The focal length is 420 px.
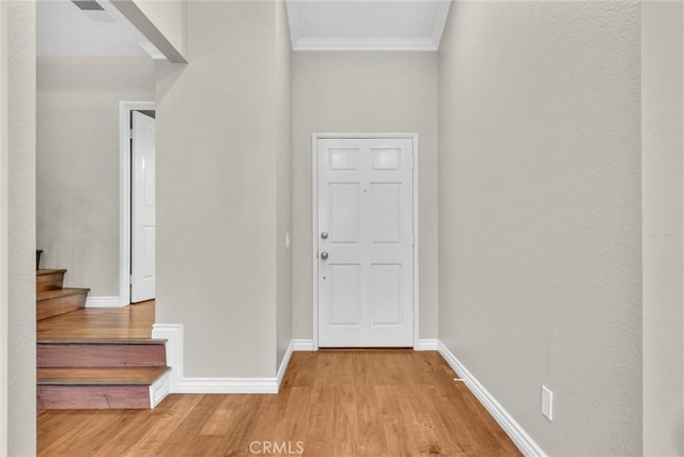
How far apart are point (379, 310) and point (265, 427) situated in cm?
192

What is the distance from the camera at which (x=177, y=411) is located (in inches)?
102

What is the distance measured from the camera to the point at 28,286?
130 centimetres

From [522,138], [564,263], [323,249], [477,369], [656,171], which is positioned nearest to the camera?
[656,171]

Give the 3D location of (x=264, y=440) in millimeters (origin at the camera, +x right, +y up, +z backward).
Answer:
(-406, -1110, -2219)

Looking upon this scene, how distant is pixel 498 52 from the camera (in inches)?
94.7

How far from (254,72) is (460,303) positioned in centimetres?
227

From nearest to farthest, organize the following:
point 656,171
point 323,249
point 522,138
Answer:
point 656,171, point 522,138, point 323,249

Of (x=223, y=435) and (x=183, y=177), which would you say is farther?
(x=183, y=177)

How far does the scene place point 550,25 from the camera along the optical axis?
5.83ft

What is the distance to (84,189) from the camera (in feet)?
14.2

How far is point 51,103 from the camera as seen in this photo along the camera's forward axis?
4.30 m

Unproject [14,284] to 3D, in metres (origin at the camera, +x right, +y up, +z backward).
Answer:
(-0.96, -0.16, -1.24)

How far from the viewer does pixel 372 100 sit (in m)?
4.10

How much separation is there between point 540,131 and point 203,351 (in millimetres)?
2467

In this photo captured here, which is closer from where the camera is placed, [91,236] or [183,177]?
[183,177]

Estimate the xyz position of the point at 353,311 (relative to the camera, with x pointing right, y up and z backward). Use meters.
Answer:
(0.11, -0.80, -4.09)

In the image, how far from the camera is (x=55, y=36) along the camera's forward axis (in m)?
4.08

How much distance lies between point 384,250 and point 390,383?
1360 mm

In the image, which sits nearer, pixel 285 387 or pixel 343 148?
pixel 285 387

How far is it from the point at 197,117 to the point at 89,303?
255 centimetres

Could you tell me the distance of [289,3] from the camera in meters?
3.47

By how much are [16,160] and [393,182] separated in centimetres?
320
